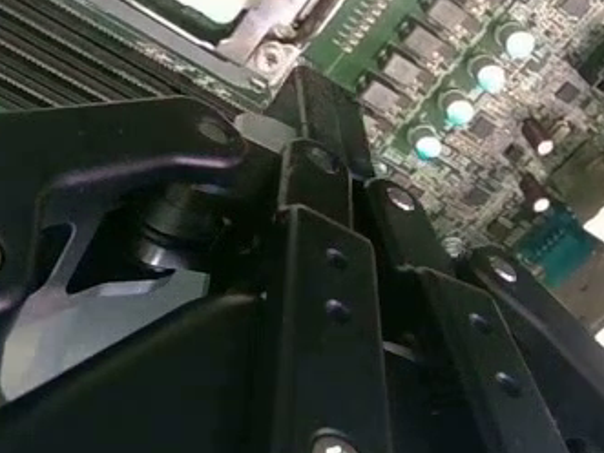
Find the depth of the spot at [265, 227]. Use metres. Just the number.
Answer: 0.106
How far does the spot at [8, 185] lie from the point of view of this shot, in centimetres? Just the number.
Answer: 7.9
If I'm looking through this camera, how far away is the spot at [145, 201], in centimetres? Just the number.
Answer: 10.5
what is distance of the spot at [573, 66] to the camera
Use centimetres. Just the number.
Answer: 22.2
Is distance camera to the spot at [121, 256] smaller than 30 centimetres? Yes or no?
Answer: yes
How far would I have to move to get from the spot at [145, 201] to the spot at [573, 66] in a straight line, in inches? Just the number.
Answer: 6.5
